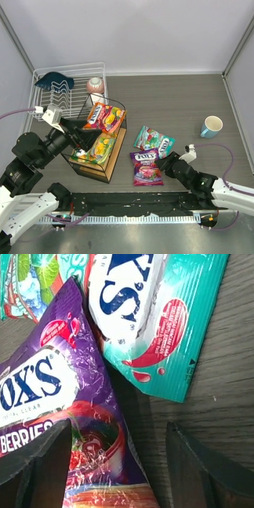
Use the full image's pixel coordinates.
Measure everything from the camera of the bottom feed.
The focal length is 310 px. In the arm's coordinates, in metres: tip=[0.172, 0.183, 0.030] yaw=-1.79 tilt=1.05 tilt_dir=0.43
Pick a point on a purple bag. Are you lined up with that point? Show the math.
Purple bag: pixel (51, 402)
Going straight down, the gripper lands at: (116, 430)
Gap right in the picture ≈ -0.031 m
Gap up in the picture ≈ 0.011 m
Picture right, in the arm's axes = (cos(yaw), sin(yaw)) = (cos(-1.79), sin(-1.79)) = (-0.217, -0.976)
Picture up, in the arm's axes = (-sin(yaw), cos(yaw)) = (0.976, -0.217)
Move = gap right · picture right + gap up · picture up = -0.031 · (-0.217, -0.976) + 0.011 · (0.976, -0.217) = (0.017, 0.028) m
Goal = tip + move = (0.172, 0.183) + (0.017, 0.028) = (0.189, 0.211) m
Length of the move = √(0.017² + 0.028²) = 0.033 m
Lined up (within 0.02 m)? 0.033 ≥ 0.02, so no
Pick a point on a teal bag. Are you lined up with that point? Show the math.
Teal bag: pixel (137, 284)
Going straight down, the gripper lands at: (116, 430)
Gap right in the picture ≈ 0.015 m
Gap up in the picture ≈ 0.066 m
Picture right, in the arm's axes = (cos(yaw), sin(yaw)) = (cos(-1.79), sin(-1.79)) = (-0.217, -0.976)
Picture up, in the arm's axes = (-sin(yaw), cos(yaw)) = (0.976, -0.217)
Move = gap right · picture right + gap up · picture up = 0.015 · (-0.217, -0.976) + 0.066 · (0.976, -0.217) = (0.061, -0.029) m
Goal = tip + move = (0.172, 0.183) + (0.061, -0.029) = (0.233, 0.154) m
Length of the move = √(0.061² + (-0.029)²) = 0.068 m
Lined up (within 0.02 m)? 0.068 ≥ 0.02, so no
